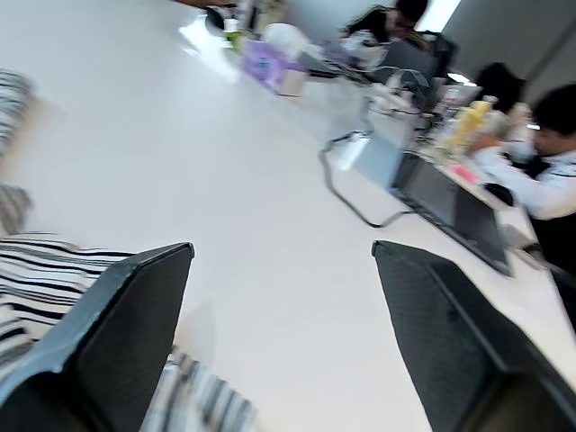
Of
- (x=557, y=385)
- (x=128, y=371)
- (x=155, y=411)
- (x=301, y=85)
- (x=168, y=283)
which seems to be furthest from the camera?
(x=301, y=85)

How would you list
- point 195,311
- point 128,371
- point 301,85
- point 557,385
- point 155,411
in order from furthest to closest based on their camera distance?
point 301,85
point 195,311
point 155,411
point 128,371
point 557,385

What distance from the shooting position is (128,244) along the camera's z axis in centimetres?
22.2

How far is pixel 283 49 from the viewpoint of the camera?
647 millimetres

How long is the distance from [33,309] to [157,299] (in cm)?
14.3

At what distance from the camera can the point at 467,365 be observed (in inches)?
2.16

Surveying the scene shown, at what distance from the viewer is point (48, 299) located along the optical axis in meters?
0.168

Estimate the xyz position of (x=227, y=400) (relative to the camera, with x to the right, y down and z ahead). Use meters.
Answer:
(-0.039, 0.112, 0.181)

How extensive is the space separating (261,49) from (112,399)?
748 mm

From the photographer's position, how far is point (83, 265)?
0.633 feet

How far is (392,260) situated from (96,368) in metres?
0.082

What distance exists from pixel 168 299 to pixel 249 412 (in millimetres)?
140

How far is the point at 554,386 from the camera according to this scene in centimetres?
4.3

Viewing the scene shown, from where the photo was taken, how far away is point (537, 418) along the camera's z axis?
43 mm

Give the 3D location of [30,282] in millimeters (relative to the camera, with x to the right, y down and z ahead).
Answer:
(-161, 31, 170)

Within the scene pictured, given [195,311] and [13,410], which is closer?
[13,410]

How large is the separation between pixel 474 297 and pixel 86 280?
21.8 centimetres

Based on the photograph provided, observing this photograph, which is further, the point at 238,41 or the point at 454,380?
the point at 238,41

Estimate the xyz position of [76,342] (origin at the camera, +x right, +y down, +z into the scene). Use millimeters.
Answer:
(-40, 21, 52)

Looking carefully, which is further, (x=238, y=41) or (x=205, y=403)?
(x=238, y=41)

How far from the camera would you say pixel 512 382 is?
1.84 inches

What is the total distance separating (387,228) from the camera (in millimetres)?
444

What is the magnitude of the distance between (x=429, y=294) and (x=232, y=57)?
32.42 inches
